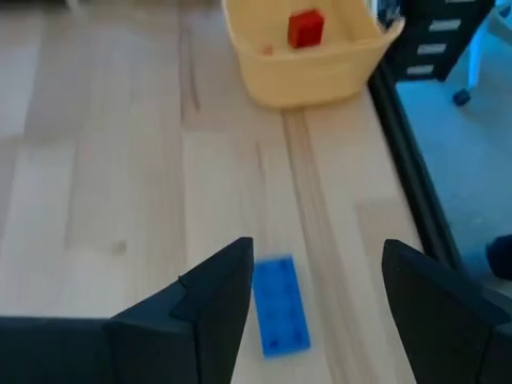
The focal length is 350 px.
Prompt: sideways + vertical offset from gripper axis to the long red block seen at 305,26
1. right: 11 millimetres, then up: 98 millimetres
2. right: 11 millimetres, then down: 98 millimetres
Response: 1.

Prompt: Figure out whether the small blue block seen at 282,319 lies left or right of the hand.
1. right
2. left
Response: 2.

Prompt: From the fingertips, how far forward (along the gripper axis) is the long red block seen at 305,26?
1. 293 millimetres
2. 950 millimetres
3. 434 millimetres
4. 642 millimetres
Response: 1.

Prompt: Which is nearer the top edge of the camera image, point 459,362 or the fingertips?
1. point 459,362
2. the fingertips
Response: 2.

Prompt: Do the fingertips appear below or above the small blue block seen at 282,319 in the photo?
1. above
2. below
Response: 1.

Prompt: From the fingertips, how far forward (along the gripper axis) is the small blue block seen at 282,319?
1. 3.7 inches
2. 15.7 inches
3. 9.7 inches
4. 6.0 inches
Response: 1.

